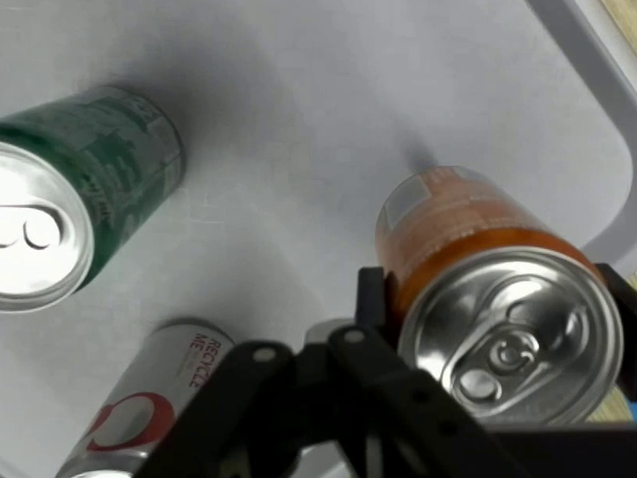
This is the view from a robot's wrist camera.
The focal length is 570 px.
1. With the spot at (422, 12) as zero, what's the depth of the spot at (304, 209)?
The spot at (304, 209) sits 3.7 centimetres further back.
2. Which sits further from the lens, the Diet Coke can at pixel (147, 416) or the spot at (488, 312)?
My answer is the Diet Coke can at pixel (147, 416).
3. How much distance separates the camera from the Sprite can at pixel (131, 156)?
It's 20.9 centimetres away.
4. How far from the Sprite can at pixel (131, 156) is the Diet Coke can at pixel (147, 416)?
Approximately 10.2 centimetres.
